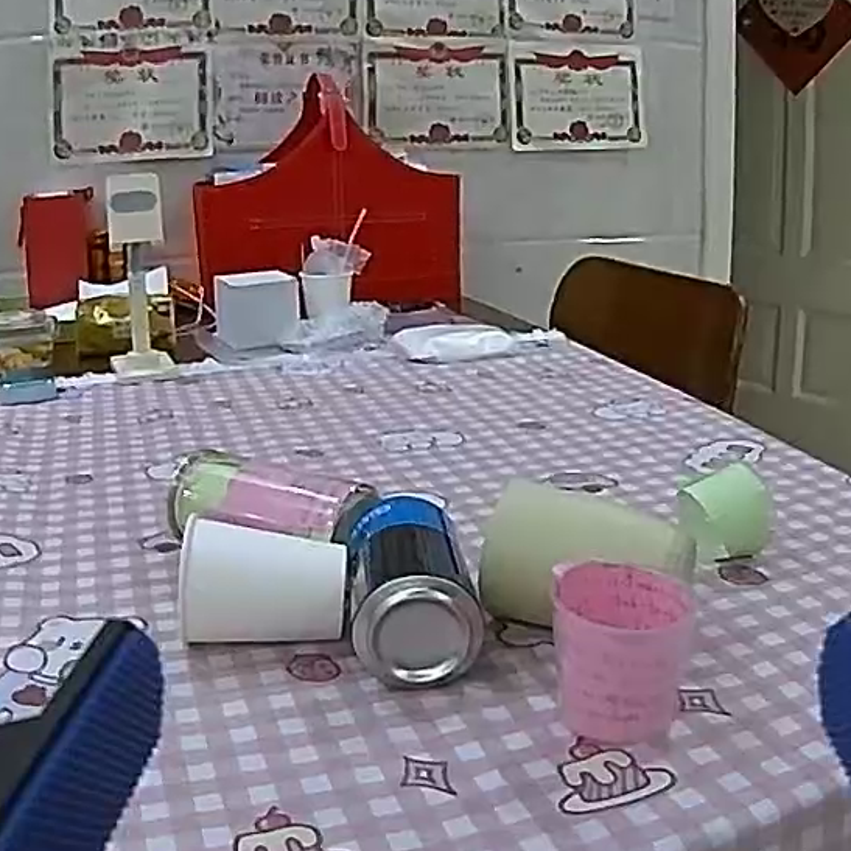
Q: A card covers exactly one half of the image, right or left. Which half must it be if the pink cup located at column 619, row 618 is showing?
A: Left
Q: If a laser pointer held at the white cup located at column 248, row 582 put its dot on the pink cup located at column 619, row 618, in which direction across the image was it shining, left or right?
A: Right
